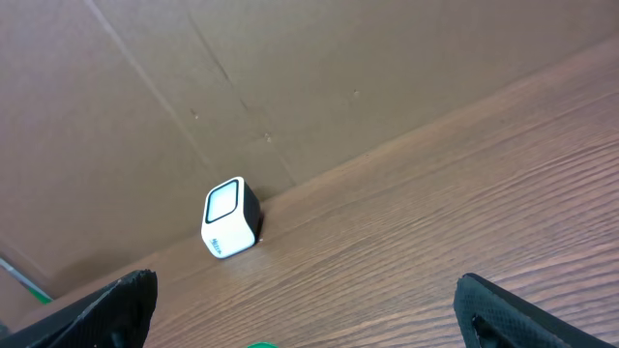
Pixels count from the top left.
Between the spot at pixel (559, 261) and the spot at pixel (88, 224), the one that comes first in depth is the spot at pixel (559, 261).
Of the two, the spot at pixel (193, 207) and the spot at pixel (318, 236), the farther is the spot at pixel (193, 207).
From where the picture was taken, the spot at pixel (103, 269) is about 33.0in away.
Weighing the spot at pixel (107, 204) against the spot at pixel (109, 299) for camera distance, the nearer is the spot at pixel (109, 299).
As the crow flies, the spot at pixel (88, 224) to the spot at pixel (103, 269) is 5.8in.
